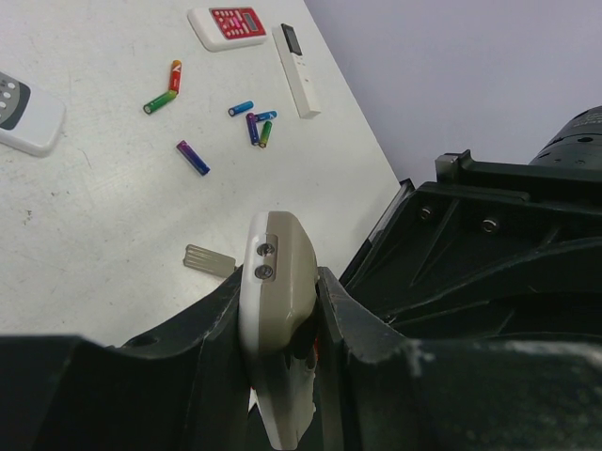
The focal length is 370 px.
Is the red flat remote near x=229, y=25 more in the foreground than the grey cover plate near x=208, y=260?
No.

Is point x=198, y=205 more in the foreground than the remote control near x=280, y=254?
No.

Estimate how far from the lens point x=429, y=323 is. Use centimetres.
Roughly 14.3 centimetres.

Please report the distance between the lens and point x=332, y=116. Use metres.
Roughly 0.665 metres.

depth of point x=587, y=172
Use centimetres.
Roughly 14.0 centimetres.

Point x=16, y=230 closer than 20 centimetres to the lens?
No.

